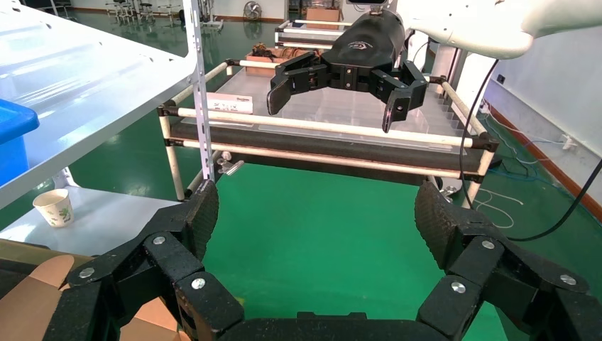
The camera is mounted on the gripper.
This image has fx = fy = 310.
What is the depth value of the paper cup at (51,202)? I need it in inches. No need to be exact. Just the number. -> 30
